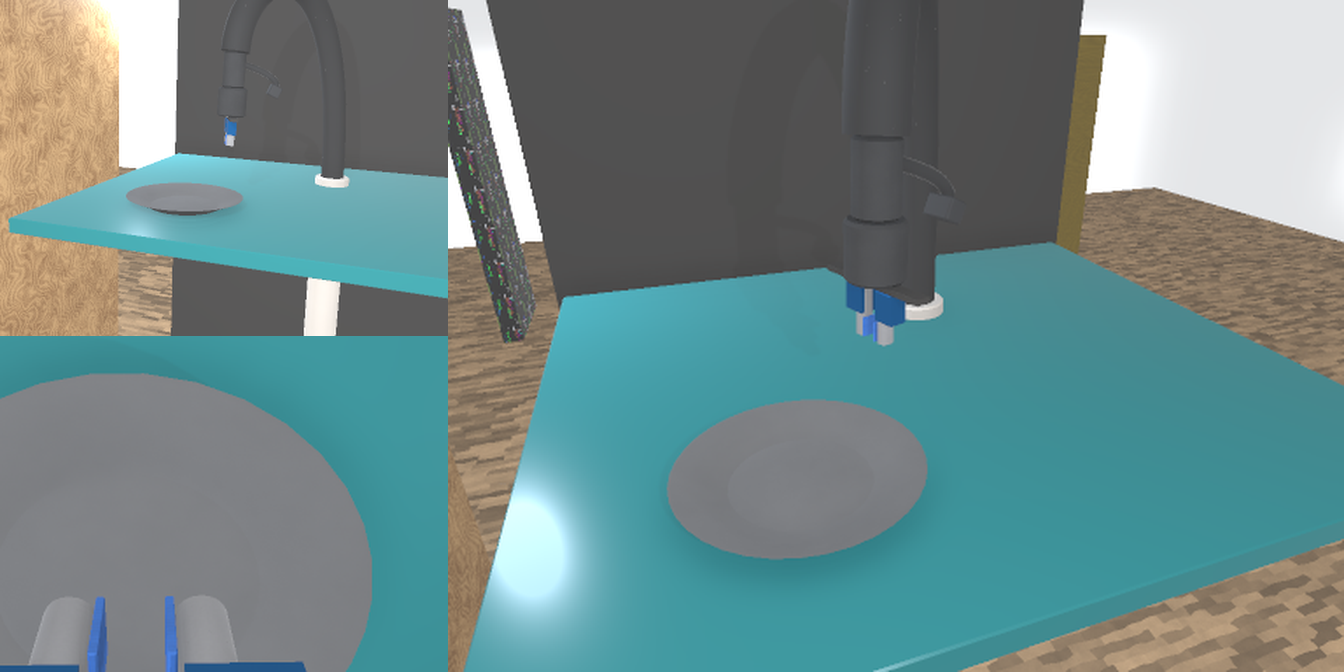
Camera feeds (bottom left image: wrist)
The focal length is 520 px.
camera depth of the plate at (127, 535) (millimetres):
267
the spot at (390, 342) distance to camera (millimetres):
245
the plate at (127, 535) distance from the spot at (251, 517) (millimetres):
64
the spot at (262, 618) z-depth (millimetres):
300
larger camera distance the spot at (88, 541) or the spot at (167, 396):
spot at (88, 541)
camera-to-spot at (444, 637) distance (millimetres):
329
depth at the spot at (399, 474) (millimetres):
276
